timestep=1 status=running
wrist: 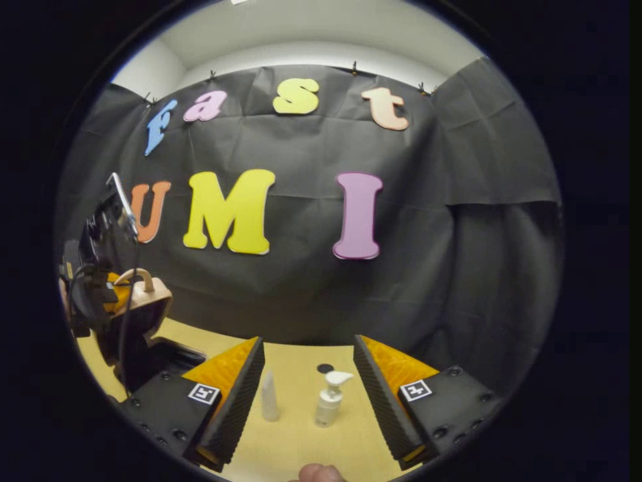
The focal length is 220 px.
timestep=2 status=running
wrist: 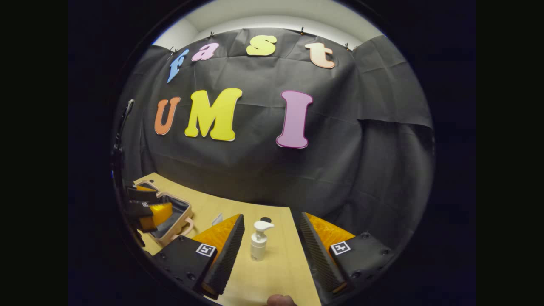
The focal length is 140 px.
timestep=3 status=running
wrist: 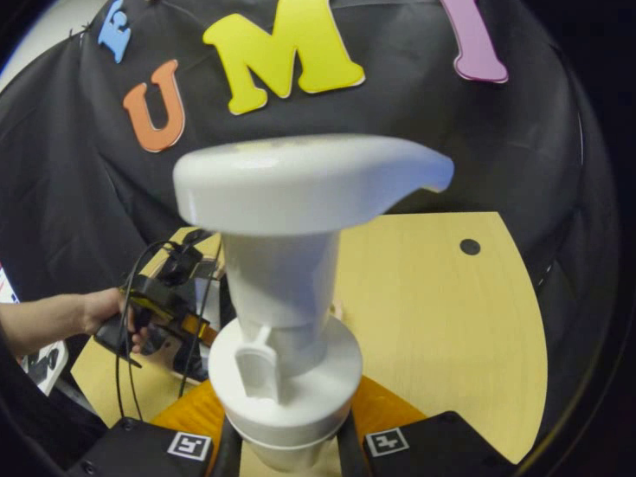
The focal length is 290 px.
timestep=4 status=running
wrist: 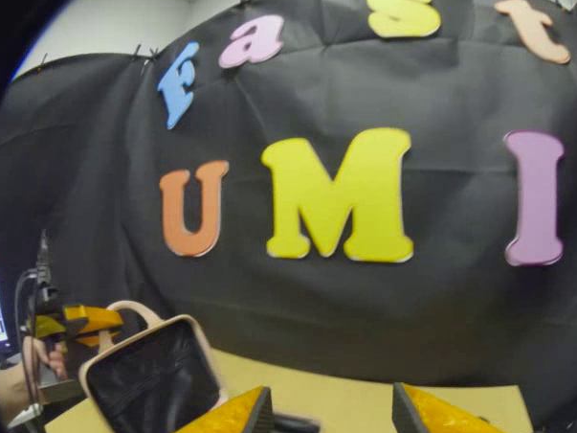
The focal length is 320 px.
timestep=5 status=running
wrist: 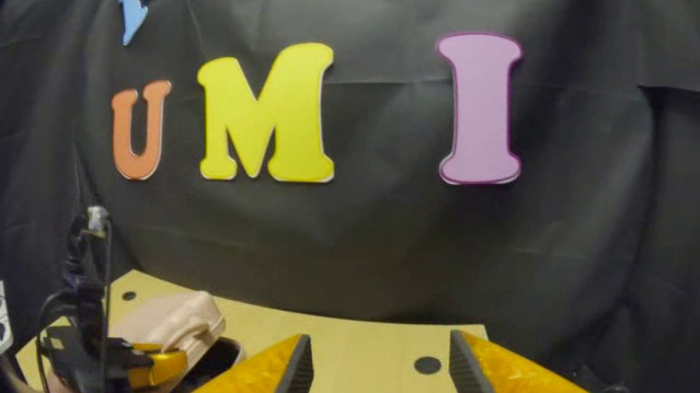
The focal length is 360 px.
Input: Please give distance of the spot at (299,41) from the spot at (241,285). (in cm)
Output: 67.9cm
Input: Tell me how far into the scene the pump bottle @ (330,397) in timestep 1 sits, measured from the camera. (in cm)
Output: 31.9cm
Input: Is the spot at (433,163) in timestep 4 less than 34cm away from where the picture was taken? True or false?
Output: false
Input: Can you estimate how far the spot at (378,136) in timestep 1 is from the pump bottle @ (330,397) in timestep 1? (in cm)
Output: 93.9cm
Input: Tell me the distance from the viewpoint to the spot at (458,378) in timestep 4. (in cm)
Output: 60.0cm
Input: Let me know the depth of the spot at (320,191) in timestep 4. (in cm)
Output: 74.7cm
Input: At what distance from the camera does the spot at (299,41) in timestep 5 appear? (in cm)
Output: 70.0cm
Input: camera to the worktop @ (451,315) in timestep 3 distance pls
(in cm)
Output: 47.3cm
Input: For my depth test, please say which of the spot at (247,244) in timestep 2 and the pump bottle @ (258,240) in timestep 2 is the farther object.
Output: the spot at (247,244) in timestep 2
